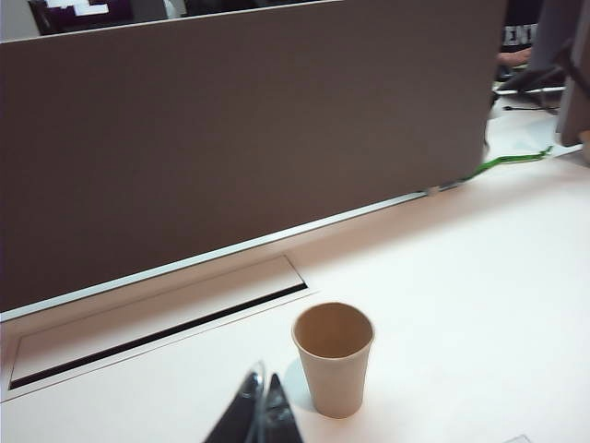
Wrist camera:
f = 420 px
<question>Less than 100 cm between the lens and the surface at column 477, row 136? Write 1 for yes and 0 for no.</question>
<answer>1</answer>
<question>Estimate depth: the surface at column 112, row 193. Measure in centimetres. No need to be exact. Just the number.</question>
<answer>54</answer>
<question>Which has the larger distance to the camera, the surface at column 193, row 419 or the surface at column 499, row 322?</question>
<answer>surface at column 499, row 322</answer>
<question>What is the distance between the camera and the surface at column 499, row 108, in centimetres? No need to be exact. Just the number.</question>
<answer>120</answer>
